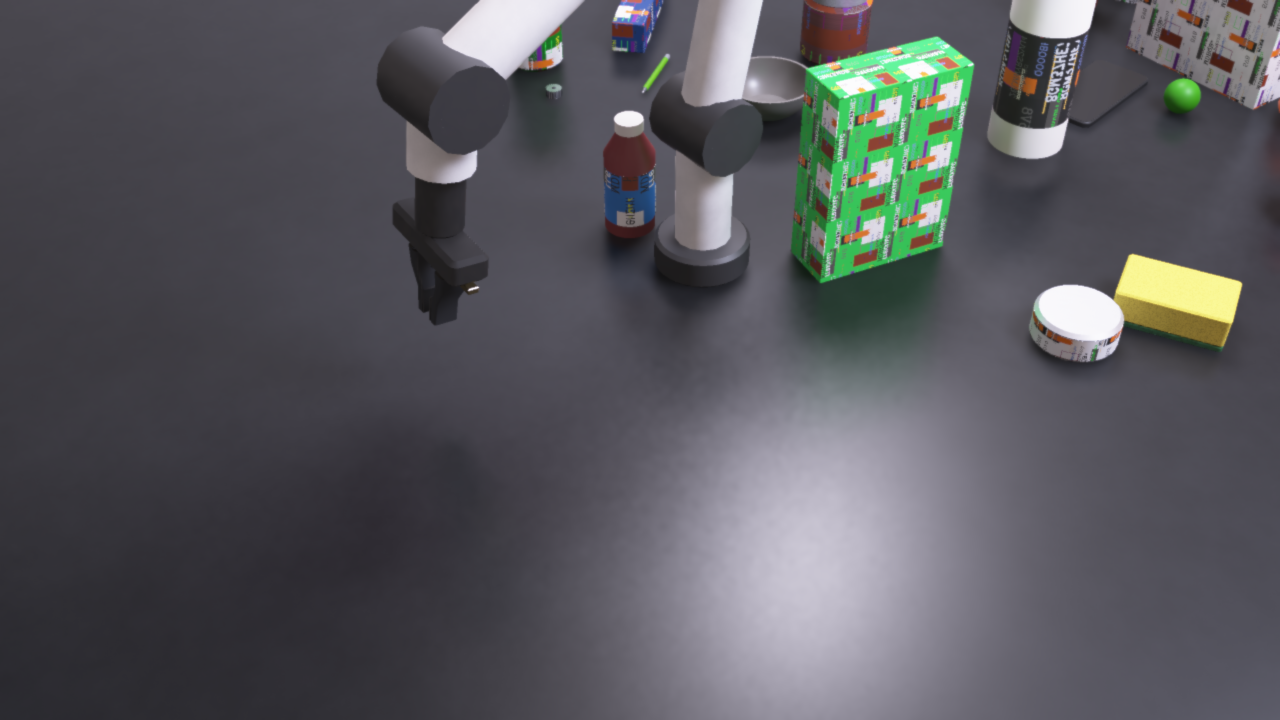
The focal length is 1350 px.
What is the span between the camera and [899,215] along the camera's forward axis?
139.1 centimetres

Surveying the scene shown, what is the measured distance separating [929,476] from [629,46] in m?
0.82

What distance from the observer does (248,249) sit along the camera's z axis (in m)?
1.45

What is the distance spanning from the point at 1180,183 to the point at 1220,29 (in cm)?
25.3

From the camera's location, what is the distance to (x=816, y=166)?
1338mm

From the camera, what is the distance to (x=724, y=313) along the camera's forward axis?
1366mm

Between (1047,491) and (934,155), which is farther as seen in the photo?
(934,155)

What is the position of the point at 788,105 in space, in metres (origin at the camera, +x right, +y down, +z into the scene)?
(0.177, -0.303, 1.603)

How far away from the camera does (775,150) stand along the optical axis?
1.60m

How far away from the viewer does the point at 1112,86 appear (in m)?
1.69

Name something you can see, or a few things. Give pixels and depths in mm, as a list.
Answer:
- can (1076, 323): 1297 mm
- pen (655, 73): 1723 mm

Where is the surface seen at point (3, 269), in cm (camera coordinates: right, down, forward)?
(-67.5, -9.6, 142.8)

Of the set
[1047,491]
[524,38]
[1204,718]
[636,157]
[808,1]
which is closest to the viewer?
[1204,718]

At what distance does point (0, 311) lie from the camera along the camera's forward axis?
1.38 m

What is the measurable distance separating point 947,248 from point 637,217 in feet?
1.10

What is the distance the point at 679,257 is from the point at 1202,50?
2.572ft

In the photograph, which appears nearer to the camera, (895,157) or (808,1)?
(895,157)

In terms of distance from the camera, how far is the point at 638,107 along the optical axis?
1.67 m
